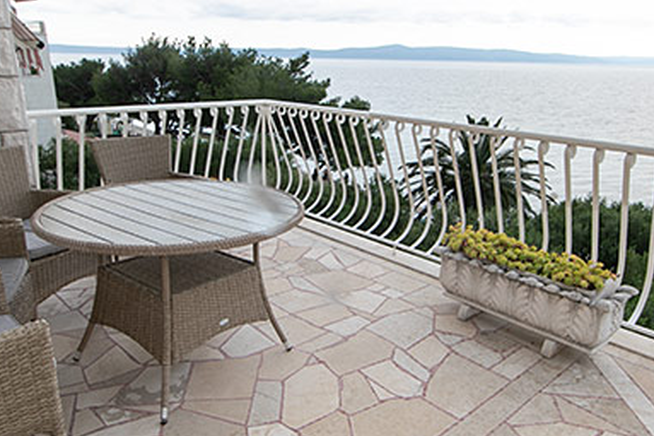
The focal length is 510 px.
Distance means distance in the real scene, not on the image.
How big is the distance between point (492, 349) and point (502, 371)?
207 mm

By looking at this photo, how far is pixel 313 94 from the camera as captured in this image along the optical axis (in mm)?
17674

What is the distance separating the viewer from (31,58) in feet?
34.2

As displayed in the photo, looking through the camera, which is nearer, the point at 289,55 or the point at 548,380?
the point at 548,380

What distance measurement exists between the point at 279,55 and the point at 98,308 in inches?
766

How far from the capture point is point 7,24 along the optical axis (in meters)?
3.23

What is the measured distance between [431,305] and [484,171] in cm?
635

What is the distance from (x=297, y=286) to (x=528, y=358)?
155 centimetres

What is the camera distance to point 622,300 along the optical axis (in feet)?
8.20

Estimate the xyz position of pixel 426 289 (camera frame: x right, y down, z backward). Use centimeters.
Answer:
(67, 48, -343)

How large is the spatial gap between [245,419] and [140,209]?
1.12 m

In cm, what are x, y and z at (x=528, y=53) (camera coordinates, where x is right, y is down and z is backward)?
(718, -585, -1811)

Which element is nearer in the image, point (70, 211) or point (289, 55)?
point (70, 211)

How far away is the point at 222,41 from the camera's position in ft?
61.4

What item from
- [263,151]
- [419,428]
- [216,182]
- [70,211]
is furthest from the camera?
[263,151]

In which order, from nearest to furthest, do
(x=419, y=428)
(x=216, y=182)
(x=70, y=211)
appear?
(x=419, y=428), (x=70, y=211), (x=216, y=182)

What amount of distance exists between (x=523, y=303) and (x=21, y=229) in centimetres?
255

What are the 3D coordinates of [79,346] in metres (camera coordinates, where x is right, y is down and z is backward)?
(-1.29, 0.67, -2.69)

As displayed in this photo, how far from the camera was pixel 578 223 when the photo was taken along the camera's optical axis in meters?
11.5

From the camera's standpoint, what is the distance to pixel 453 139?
3.49m

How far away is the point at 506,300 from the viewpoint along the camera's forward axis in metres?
2.76

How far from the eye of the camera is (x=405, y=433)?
82.9 inches

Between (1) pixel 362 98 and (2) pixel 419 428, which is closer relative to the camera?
(2) pixel 419 428
